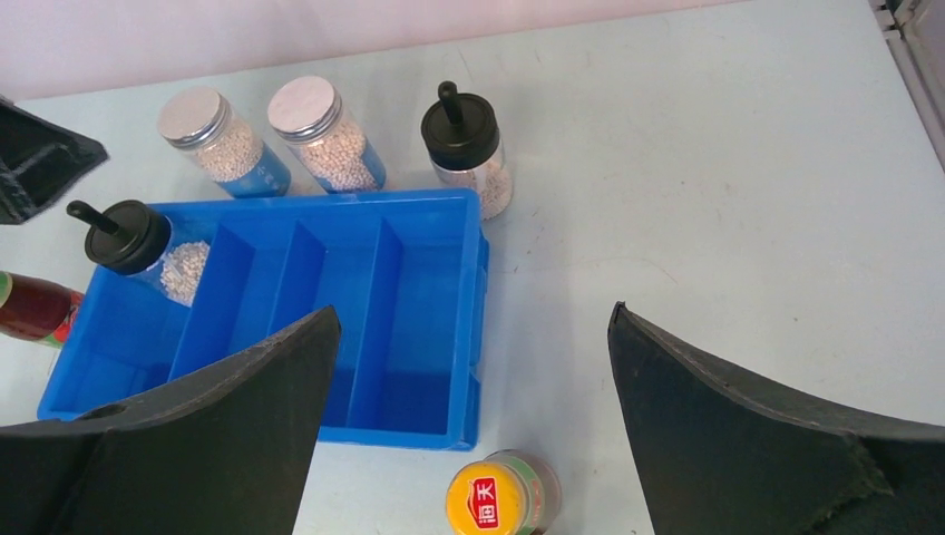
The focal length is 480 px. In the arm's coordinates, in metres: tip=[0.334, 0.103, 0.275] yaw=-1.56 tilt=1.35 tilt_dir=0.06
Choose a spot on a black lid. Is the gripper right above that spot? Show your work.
Black lid: at (457, 125)
Where the gripper would land: (543, 429)
Offset right in the image ≈ -0.044 m
Offset up in the image ≈ 0.217 m
Image right, in the arm's axes = (cos(yaw), sin(yaw)) = (cos(-1.56), sin(-1.56)) = (0.011, -1.000)
Image up, in the arm's axes = (-sin(yaw), cos(yaw)) = (1.000, 0.011)
Move = offset right · image right + offset up · image up = -0.044 · (0.011, -1.000) + 0.217 · (1.000, 0.011) = (0.217, 0.046) m
Goal = tip + move = (0.334, 0.103) + (0.217, 0.046) = (0.551, 0.149) m
Distance to move = √(0.217² + 0.046²) = 0.222 m
Lined up (within 0.02 m)? 0.222 ≥ 0.02, so no
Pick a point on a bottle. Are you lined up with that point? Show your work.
Bottle: at (40, 303)
Where the gripper would land: (543, 429)
Offset right in the image ≈ -0.403 m
Offset up in the image ≈ 0.098 m
Image right, in the arm's axes = (cos(yaw), sin(yaw)) = (cos(-1.56), sin(-1.56)) = (0.011, -1.000)
Image up, in the arm's axes = (-sin(yaw), cos(yaw)) = (1.000, 0.011)
Move = offset right · image right + offset up · image up = -0.403 · (0.011, -1.000) + 0.098 · (1.000, 0.011) = (0.094, 0.404) m
Goal = tip + move = (0.334, 0.103) + (0.094, 0.404) = (0.428, 0.507) m
Distance to move = √(0.094² + 0.404²) = 0.415 m
Lined up (within 0.02 m)? 0.415 ≥ 0.02, so no
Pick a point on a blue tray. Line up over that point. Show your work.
Blue tray: at (379, 255)
Where the gripper would land: (543, 429)
Offset right in the image ≈ -0.126 m
Offset up in the image ≈ 0.138 m
Image right, in the arm's axes = (cos(yaw), sin(yaw)) = (cos(-1.56), sin(-1.56)) = (0.011, -1.000)
Image up, in the arm's axes = (-sin(yaw), cos(yaw)) = (1.000, 0.011)
Move = offset right · image right + offset up · image up = -0.126 · (0.011, -1.000) + 0.138 · (1.000, 0.011) = (0.137, 0.128) m
Goal = tip + move = (0.334, 0.103) + (0.137, 0.128) = (0.471, 0.231) m
Distance to move = √(0.137² + 0.128²) = 0.187 m
Lined up to begin with (within 0.02 m)? 0.187 ≥ 0.02, so no
